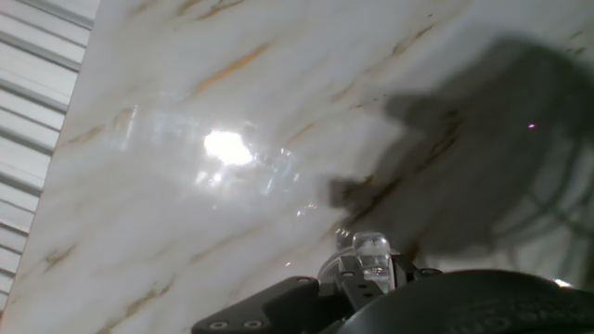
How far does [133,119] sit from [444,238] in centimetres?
35.0

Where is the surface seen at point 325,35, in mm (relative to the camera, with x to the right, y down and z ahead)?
(23, -136, 430)

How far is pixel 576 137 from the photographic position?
446 mm

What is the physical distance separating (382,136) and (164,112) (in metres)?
0.23

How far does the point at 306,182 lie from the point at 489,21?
25.0cm

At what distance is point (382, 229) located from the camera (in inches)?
17.65

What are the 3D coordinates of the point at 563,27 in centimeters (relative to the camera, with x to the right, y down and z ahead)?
(26.9, -14.6, 43.4)

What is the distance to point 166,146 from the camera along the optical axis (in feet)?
1.43

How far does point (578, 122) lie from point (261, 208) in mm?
347

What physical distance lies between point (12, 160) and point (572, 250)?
0.60 m

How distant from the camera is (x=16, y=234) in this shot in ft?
1.45

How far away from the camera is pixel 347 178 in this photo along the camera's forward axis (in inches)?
17.43

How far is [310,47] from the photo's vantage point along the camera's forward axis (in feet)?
1.41

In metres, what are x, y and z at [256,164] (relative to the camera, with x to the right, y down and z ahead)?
(-0.049, -0.004, 0.439)

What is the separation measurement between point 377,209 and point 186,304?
227mm

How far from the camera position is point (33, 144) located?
0.43m

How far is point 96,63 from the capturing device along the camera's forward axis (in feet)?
1.41

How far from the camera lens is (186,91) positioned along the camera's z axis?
0.43 meters
